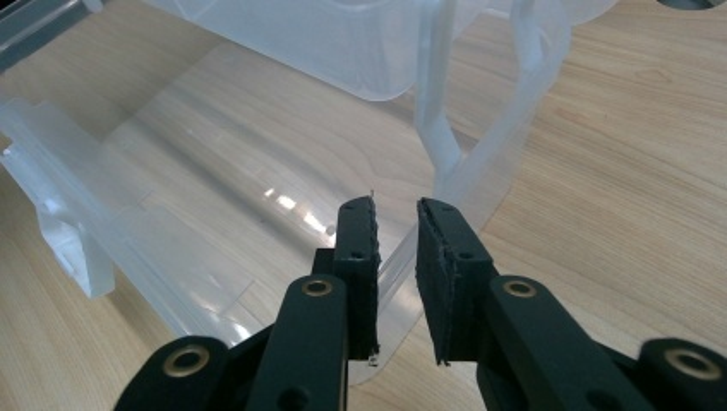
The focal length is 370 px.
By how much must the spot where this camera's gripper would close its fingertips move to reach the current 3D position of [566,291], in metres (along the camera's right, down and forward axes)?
(0.096, 0.038, 0.079)

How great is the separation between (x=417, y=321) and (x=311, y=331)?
0.489 feet

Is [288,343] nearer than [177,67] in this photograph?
Yes

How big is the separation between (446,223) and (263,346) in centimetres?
4.8

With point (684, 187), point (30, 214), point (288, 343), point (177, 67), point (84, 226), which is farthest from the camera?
point (177, 67)

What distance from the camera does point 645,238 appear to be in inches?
7.75

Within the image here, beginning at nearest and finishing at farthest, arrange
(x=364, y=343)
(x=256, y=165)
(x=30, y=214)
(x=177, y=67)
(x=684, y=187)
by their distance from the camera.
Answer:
(x=364, y=343) → (x=684, y=187) → (x=256, y=165) → (x=30, y=214) → (x=177, y=67)

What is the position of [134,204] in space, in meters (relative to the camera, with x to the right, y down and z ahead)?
(-0.170, 0.000, 0.277)

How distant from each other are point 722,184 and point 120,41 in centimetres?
53.2

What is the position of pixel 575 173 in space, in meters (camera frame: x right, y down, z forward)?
(0.128, -0.019, 0.224)

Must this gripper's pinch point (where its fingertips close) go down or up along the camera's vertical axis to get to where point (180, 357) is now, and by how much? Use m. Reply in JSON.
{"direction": "down", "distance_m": 0.017}

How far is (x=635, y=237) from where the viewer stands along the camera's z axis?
0.651 ft

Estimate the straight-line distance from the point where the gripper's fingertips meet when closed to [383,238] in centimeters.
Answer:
11.3

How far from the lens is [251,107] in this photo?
30.8cm

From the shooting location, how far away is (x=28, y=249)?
0.28 meters

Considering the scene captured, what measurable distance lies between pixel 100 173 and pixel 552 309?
34.5 cm

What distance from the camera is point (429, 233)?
0.09 m

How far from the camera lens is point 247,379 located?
62 mm

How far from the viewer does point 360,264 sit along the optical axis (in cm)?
7.6

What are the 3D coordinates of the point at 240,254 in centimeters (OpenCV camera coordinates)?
(-7.8, 3.1, 23.8)

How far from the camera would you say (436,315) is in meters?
0.08

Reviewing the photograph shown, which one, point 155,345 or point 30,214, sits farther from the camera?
point 30,214

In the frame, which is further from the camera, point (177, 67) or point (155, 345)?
point (177, 67)

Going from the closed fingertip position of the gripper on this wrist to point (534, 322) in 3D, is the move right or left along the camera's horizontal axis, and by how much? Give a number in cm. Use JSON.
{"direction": "right", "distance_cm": 1.9}

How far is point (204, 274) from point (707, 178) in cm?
30.0

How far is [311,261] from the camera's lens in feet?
0.74
